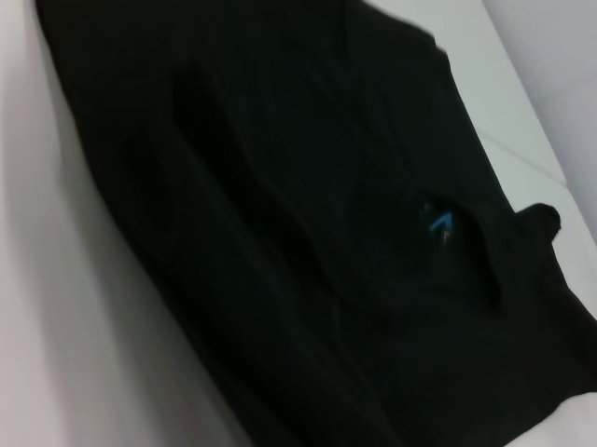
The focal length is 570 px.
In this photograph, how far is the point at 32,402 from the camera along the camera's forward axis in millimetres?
170

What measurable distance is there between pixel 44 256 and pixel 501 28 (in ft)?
3.411

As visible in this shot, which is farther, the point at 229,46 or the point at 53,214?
the point at 229,46

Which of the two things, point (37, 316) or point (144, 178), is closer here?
point (37, 316)

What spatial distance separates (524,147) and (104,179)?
71.4 centimetres

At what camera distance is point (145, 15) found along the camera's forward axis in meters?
0.285

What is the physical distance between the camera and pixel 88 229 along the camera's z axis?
0.696ft

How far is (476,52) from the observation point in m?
0.847

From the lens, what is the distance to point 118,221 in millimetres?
225

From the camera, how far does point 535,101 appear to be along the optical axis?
994mm

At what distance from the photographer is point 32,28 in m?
0.236

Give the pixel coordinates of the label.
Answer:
(437, 223)

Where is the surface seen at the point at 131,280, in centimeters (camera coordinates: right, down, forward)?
(-6.1, 2.1, 21.6)

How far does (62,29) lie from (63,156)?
65 millimetres

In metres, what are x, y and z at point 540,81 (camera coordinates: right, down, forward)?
(0.429, -0.252, 0.991)

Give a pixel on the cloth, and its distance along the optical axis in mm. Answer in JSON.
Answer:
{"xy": [281, 234], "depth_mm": 285}

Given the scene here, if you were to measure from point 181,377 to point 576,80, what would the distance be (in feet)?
3.101

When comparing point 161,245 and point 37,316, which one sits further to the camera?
point 161,245

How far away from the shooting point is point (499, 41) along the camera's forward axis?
1018mm
